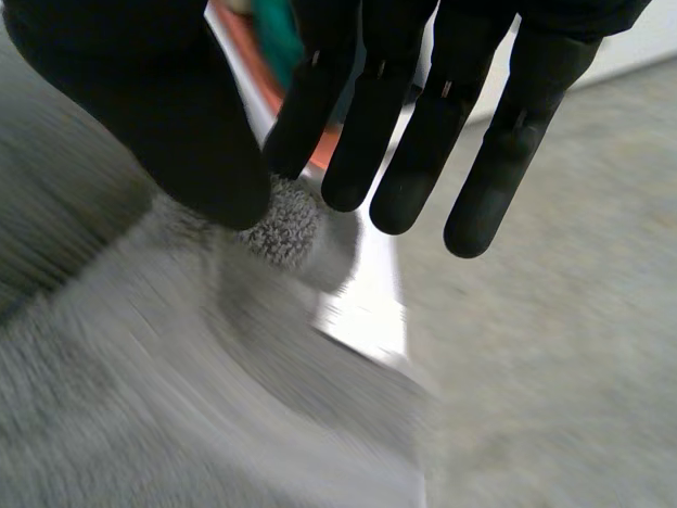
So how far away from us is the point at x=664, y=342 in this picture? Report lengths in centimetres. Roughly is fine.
54
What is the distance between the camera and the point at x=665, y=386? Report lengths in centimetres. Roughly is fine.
52
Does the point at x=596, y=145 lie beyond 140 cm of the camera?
No
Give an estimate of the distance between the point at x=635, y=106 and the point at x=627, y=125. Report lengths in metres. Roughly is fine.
0.04
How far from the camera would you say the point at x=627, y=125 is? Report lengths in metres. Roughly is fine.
0.72
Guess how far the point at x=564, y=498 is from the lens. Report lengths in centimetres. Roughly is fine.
51
